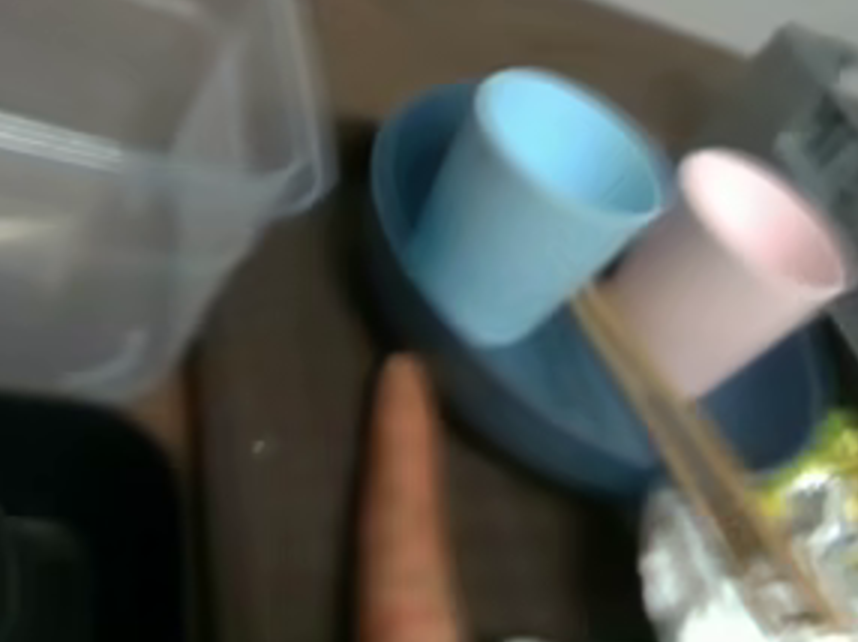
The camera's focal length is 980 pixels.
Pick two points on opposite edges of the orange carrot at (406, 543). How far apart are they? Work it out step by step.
Real size ≈ 2.3 cm
Endpoints: (361, 543), (445, 543)
Apparent size = 445 − 361 = 84 px
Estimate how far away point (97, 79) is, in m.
0.34
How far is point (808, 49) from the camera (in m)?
0.57
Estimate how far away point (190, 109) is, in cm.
33.3
